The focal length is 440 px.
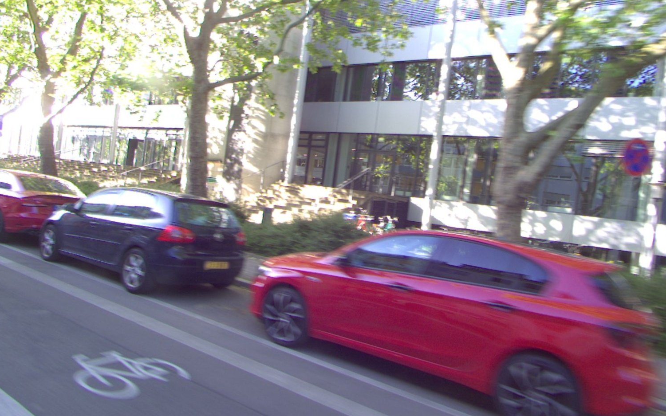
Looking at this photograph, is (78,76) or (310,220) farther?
(78,76)

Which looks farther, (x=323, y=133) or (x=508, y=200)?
(x=323, y=133)

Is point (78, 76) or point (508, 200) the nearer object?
point (508, 200)

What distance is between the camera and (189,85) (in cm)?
1194

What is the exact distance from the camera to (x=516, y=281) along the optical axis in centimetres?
376

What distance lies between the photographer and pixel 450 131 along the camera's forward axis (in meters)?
21.3

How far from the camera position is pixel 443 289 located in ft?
12.9

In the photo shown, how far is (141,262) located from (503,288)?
482 cm

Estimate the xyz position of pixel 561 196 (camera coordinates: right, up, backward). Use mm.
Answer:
(13857, 684, -26133)

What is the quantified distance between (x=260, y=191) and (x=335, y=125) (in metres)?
6.16

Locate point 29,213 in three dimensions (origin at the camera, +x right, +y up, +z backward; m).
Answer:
(-5.82, -0.10, -8.63)

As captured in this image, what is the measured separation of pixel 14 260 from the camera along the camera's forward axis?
24.4ft

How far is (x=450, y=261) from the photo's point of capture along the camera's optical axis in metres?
4.16

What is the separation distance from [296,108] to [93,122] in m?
26.2

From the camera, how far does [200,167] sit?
41.8 feet

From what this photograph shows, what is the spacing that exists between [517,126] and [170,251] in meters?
6.43

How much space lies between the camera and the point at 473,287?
3.86 m

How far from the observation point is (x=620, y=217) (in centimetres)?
1738

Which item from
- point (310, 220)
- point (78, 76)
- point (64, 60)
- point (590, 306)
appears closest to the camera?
point (590, 306)

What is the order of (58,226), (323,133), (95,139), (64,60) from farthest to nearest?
(95,139) > (323,133) > (64,60) > (58,226)

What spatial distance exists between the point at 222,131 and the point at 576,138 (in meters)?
19.1

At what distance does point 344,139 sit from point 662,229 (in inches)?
626

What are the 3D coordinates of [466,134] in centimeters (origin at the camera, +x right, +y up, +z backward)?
(642, 340, -2078)
